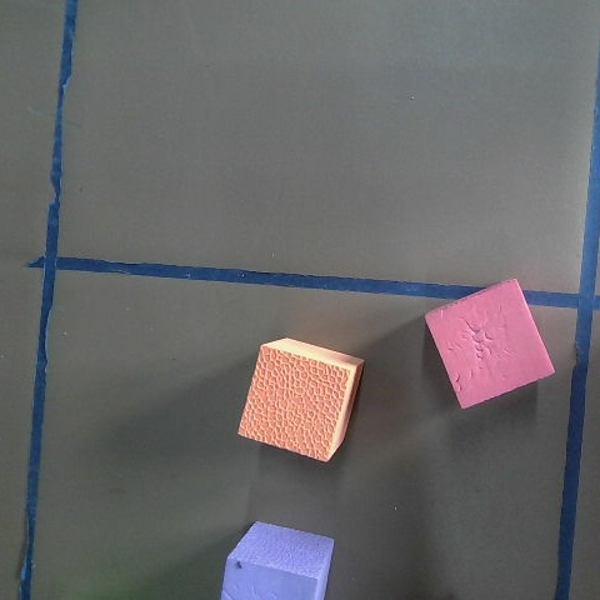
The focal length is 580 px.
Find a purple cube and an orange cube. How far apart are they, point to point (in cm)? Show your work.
Purple cube: at (279, 563), depth: about 37.0 cm
Orange cube: at (304, 386), depth: about 35.9 cm
Gap in the image plane: about 11.6 cm
Depth gap = 37.0 - 35.9 = 1.1 cm
Straight-line distance = sqrt(gap in the image plane^2 + depth gap^2) = sqrt(11.6^2 + 1.1^2) = 11.7 cm
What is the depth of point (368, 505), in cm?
41.5
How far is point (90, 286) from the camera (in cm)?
44.1
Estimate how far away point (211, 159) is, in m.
0.43
